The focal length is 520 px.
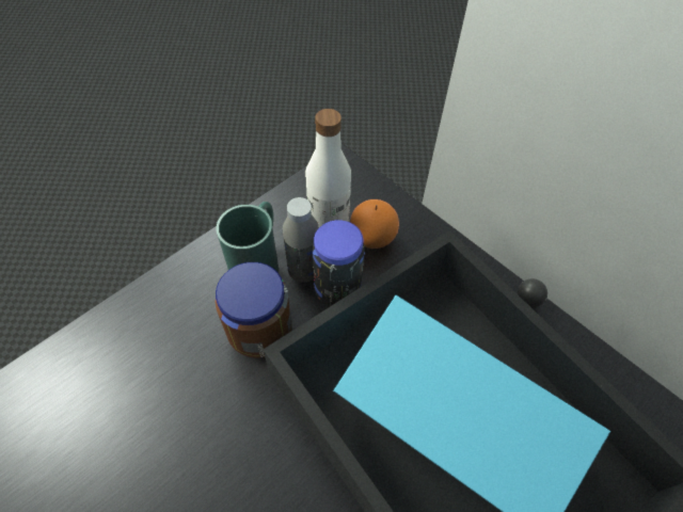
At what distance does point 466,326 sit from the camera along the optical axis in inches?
27.95

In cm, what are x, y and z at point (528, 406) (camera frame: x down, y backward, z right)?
(15.2, -52.1, 18.9)

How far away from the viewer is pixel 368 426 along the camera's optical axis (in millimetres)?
633

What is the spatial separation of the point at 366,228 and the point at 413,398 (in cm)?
27.3

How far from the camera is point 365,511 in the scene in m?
0.576

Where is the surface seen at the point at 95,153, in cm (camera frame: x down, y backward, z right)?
(-40.8, -204.9, -97.4)

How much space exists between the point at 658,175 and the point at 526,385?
0.546 m

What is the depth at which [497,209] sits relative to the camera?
1202mm

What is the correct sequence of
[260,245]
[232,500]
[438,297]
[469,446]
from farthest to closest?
[438,297], [260,245], [232,500], [469,446]

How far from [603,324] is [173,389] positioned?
0.950 metres

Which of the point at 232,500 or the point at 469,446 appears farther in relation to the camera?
the point at 232,500

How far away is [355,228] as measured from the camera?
651 mm

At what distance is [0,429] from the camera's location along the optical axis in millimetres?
626

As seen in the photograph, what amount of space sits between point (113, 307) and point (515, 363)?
0.553 m

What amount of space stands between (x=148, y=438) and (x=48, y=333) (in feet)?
3.954

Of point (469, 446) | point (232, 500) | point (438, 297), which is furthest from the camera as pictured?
point (438, 297)

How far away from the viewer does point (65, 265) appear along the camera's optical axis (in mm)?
1757

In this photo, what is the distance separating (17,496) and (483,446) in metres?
0.520

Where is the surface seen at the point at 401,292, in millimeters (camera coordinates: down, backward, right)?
(52, -727, 85)

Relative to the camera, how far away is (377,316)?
0.717 meters

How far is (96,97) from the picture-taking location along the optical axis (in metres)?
2.232

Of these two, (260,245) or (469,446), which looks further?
(260,245)

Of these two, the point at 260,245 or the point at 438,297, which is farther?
the point at 438,297
